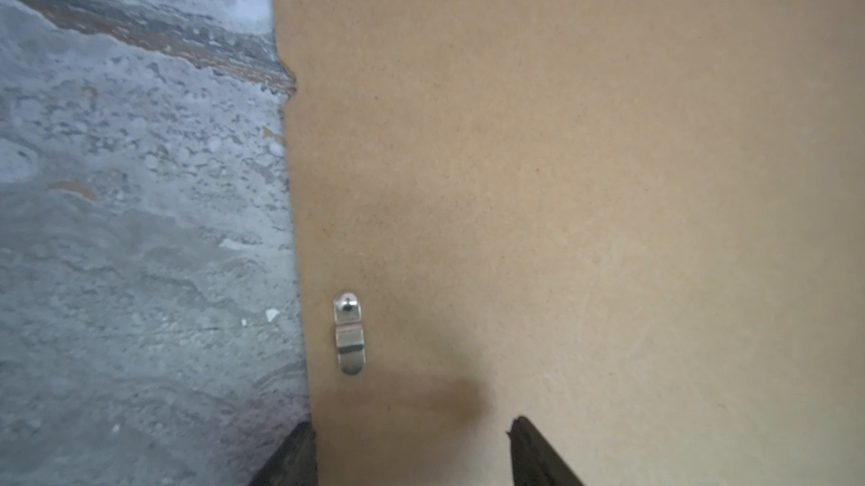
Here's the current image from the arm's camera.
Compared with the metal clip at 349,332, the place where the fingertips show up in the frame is lower.
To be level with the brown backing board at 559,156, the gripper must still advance 4.8 cm.
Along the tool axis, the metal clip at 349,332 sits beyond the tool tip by 1.9 cm.
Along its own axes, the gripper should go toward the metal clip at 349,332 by 1.9 cm left and 2.1 cm up.
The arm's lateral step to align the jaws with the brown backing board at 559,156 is 5.0 cm right.
